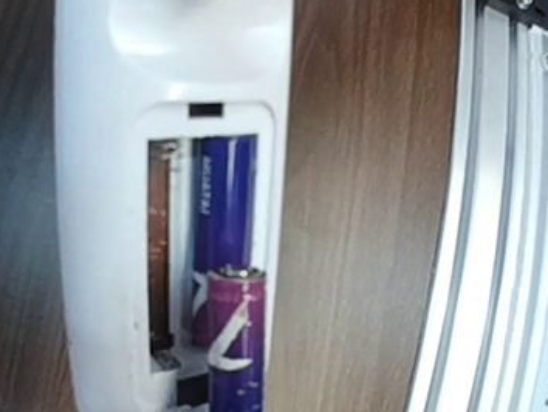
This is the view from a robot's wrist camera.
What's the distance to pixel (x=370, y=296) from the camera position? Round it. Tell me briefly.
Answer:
About 27 cm from the camera.
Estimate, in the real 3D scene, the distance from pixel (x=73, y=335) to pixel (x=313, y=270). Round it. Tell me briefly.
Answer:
Around 18 cm.
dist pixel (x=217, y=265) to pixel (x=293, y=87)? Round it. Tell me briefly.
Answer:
roughly 19 cm
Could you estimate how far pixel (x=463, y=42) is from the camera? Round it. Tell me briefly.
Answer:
About 31 cm from the camera.
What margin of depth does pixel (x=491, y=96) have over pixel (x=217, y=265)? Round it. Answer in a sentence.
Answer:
It's 22 cm farther away.
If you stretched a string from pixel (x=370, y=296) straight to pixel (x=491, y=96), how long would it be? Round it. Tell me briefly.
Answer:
roughly 15 cm
